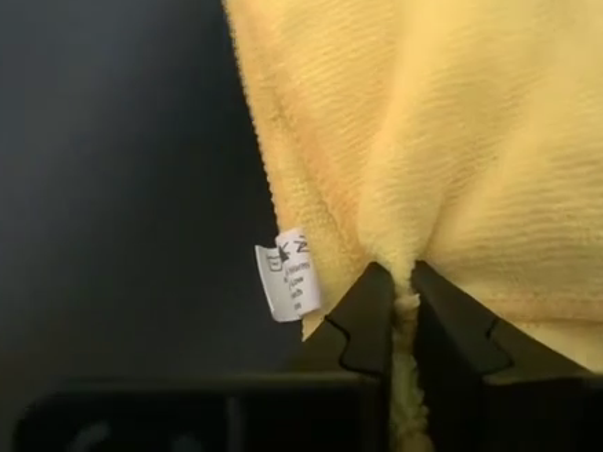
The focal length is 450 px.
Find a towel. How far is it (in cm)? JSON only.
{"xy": [525, 108], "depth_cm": 10.7}
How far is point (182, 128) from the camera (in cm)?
12.4
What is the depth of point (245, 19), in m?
0.124
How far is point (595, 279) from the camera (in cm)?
9.7
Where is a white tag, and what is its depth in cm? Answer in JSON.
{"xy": [287, 270], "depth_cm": 10.6}
